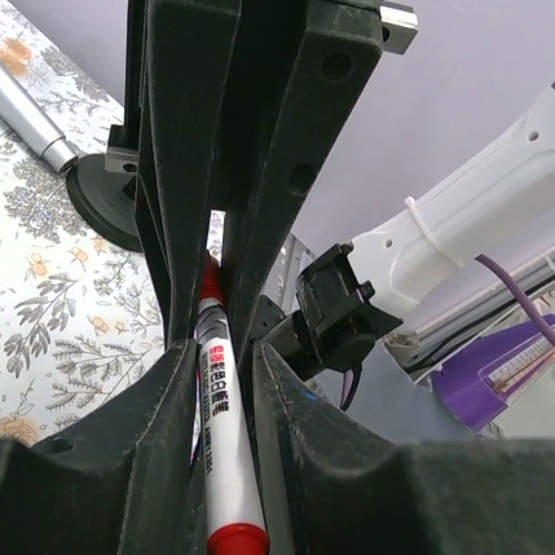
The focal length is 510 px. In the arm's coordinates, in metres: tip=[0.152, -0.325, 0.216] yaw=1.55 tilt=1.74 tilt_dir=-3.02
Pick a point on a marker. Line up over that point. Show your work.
Marker: at (237, 538)
Where the gripper would land: (224, 353)
Offset right in the picture ≈ -0.014 m, after correcting for the viewing angle (in raw pixels, the point is right of the landing spot)
Offset up in the picture ≈ -0.067 m
Picture right, in the arm's axes = (cos(yaw), sin(yaw)) = (cos(1.55), sin(1.55)) = (0.021, 1.000)
Picture up, in the arm's axes = (-sin(yaw), cos(yaw)) = (-1.000, 0.021)
Move = offset right · picture right + offset up · picture up = -0.014 · (0.021, 1.000) + (-0.067) · (-1.000, 0.021) = (0.067, -0.015) m
Target = tip + move = (0.152, -0.325) + (0.067, -0.015) = (0.219, -0.340) m
Length of the move = √(0.067² + (-0.015)²) = 0.069 m
Lined up to begin with (within 0.02 m)? 0.069 ≥ 0.02, so no
